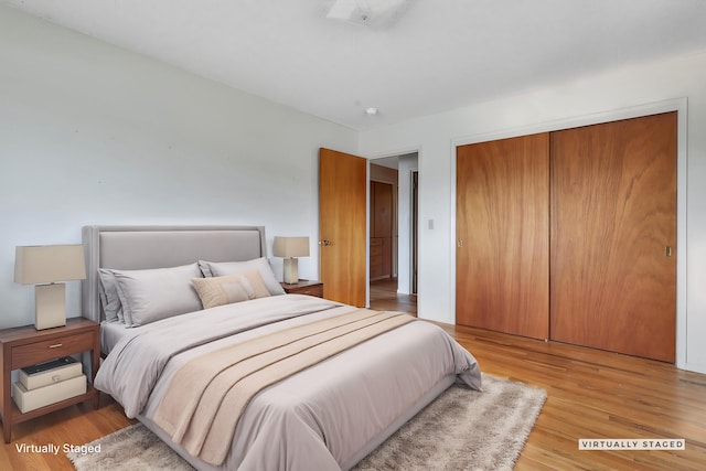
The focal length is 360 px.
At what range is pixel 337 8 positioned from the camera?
2246mm

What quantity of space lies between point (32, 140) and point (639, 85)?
15.7 ft

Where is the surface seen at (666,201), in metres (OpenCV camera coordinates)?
(2.67, -0.29, 3.05)

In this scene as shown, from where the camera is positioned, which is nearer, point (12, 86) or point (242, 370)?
point (242, 370)

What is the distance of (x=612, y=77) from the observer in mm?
3275

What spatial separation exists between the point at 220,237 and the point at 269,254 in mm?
735

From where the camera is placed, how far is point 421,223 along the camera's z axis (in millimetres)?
4582

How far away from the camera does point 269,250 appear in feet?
13.2

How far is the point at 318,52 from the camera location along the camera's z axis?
2.88 metres

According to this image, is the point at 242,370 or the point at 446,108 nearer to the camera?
the point at 242,370

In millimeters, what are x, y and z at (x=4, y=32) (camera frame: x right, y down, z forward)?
(-2230, -1301, 2301)

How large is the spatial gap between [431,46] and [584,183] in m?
2.01

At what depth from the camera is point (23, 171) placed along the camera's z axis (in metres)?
2.37

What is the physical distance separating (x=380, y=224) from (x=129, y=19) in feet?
19.8

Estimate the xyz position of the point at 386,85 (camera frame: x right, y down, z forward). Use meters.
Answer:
(0.33, -1.49, 3.56)

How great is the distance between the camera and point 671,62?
301 cm

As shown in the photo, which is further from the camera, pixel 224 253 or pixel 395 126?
pixel 395 126

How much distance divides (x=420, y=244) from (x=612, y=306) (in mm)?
2074

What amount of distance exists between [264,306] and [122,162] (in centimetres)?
162

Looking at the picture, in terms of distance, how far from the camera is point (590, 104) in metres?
3.39

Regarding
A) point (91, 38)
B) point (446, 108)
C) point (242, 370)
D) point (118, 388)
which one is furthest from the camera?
point (446, 108)

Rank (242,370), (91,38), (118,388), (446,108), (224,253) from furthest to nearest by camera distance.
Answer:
(446,108) → (224,253) → (91,38) → (118,388) → (242,370)

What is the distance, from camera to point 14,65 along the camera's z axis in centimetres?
234
